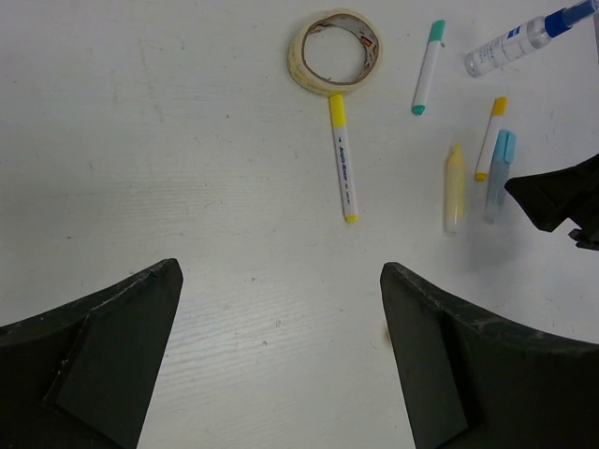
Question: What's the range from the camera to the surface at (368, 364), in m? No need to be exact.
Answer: 0.36 m

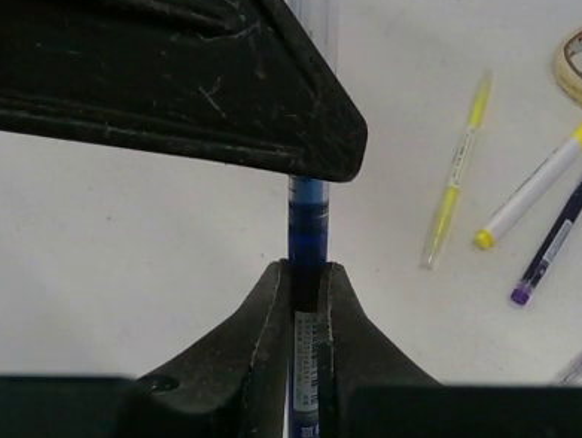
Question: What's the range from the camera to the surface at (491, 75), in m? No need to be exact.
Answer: 0.40 m

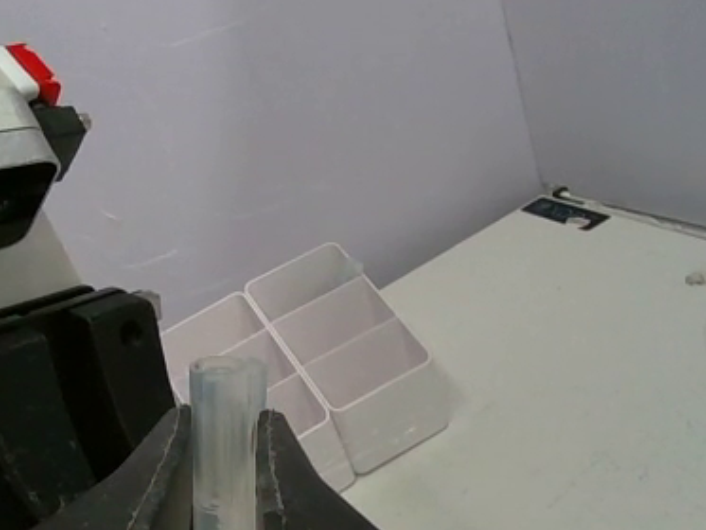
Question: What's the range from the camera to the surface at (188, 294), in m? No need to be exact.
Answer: 0.80 m

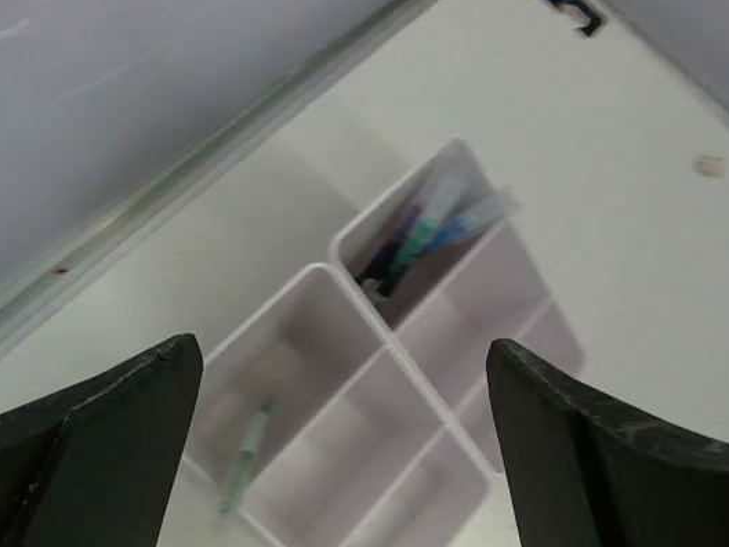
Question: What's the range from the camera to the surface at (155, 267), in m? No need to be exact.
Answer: 0.35 m

